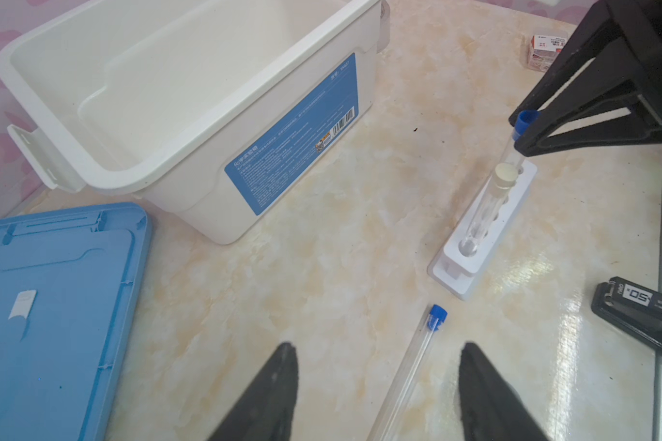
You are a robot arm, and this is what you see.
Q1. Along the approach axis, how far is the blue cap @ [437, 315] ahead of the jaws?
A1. 6.3 in.

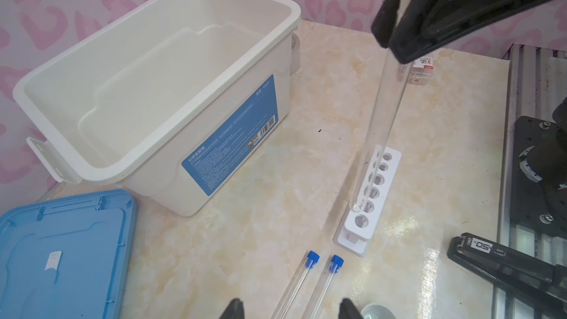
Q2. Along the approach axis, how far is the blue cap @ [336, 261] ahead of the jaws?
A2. 6.6 in.

